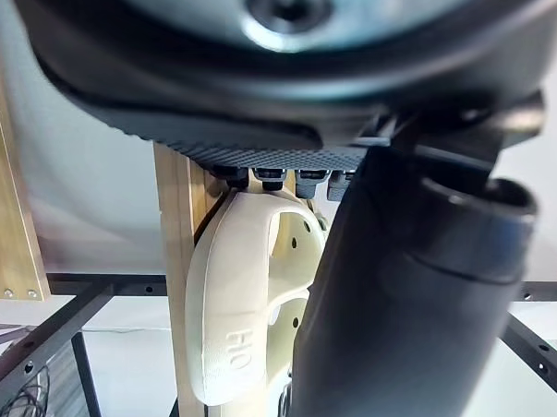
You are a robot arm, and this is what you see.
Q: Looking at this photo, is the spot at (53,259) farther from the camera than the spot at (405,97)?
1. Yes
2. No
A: 1
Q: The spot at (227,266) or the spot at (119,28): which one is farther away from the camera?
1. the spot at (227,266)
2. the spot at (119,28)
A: 1
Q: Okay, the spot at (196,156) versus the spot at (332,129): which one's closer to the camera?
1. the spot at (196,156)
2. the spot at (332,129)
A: 2
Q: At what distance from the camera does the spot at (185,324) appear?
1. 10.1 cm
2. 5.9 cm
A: 1
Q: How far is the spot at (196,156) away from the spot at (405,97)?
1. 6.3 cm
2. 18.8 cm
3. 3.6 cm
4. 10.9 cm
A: 1
